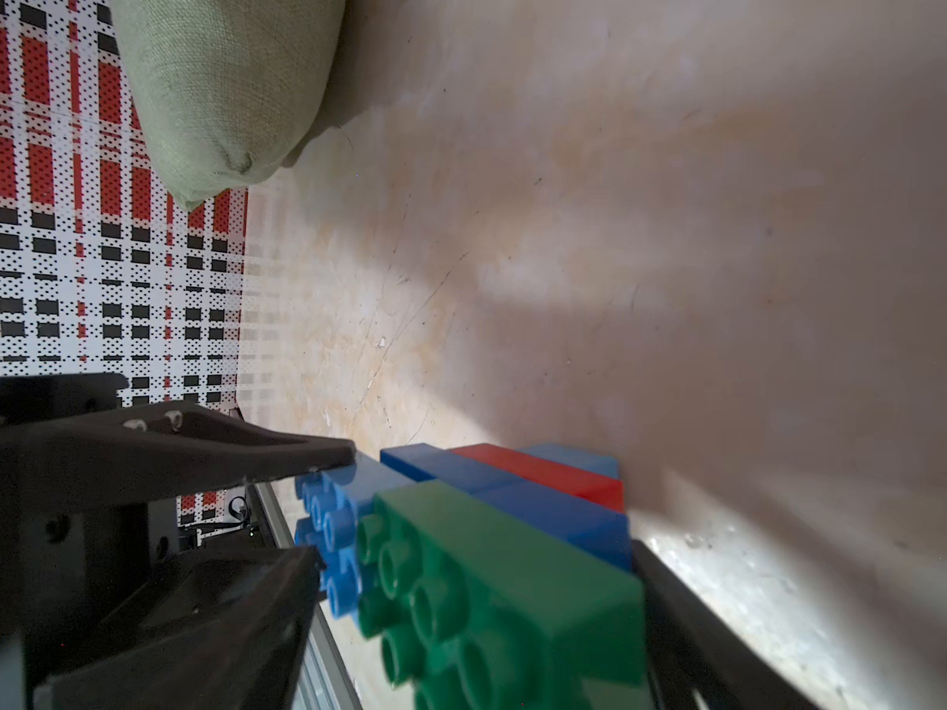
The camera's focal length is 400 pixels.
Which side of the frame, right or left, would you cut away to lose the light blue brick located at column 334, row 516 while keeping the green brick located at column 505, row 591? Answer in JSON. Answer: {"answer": "left"}
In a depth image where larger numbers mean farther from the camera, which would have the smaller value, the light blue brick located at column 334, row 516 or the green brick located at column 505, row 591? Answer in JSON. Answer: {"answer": "the green brick"}
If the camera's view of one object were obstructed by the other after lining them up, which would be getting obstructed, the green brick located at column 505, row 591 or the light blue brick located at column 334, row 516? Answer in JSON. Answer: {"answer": "the light blue brick"}
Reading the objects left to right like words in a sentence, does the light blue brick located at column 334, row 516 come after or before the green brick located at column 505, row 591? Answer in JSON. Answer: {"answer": "before"}
